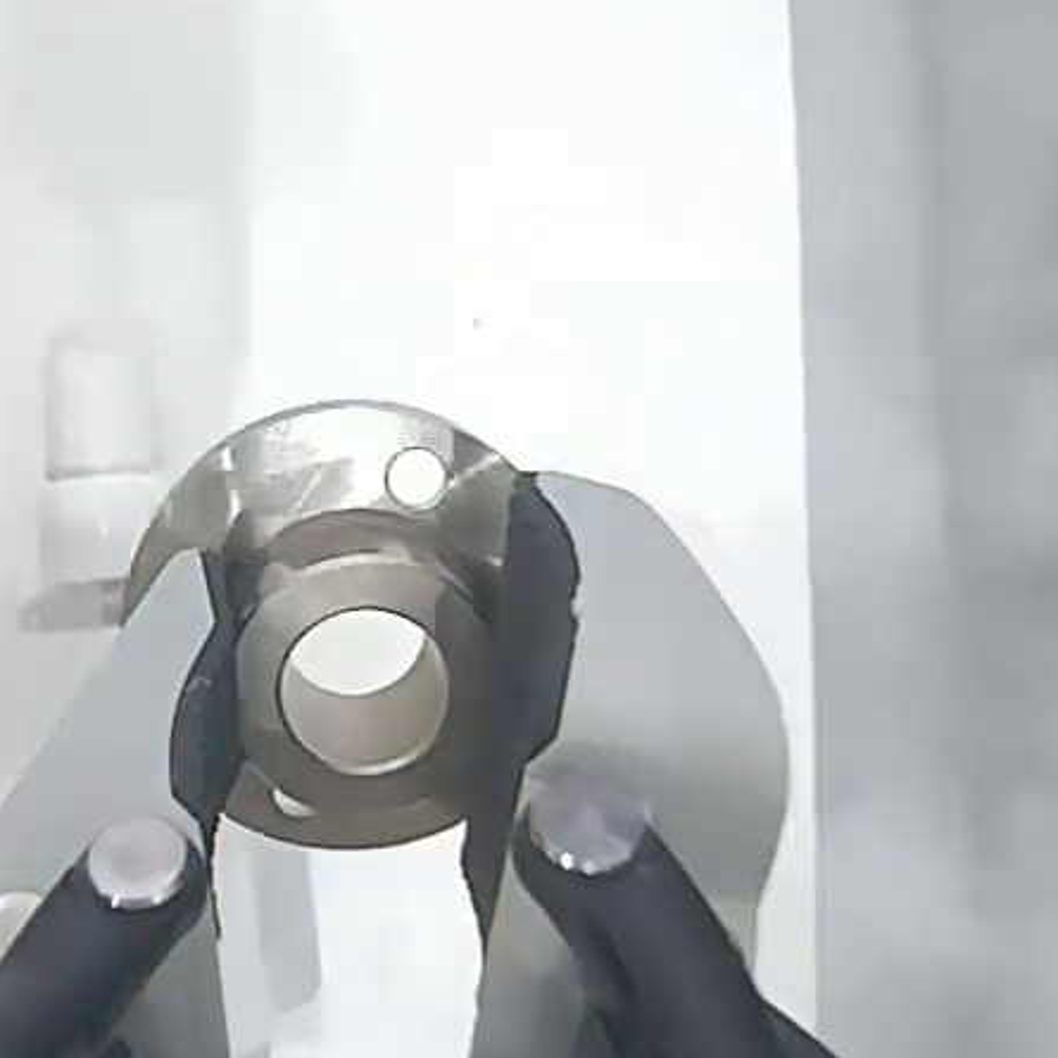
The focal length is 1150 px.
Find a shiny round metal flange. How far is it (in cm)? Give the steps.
Position in the image: (336, 521)
Edges: (294, 842), (332, 401)
Size in pixels = sqrt((332 - 294)^2 + (842 - 401)^2) = 443 px
Real size: about 5.1 cm
Distance = focal length * real size / size in pixels = 1150 * 5.1 / 443 = 13.2 cm
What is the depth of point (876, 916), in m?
0.786
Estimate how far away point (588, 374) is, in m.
0.208
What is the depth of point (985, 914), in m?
0.765
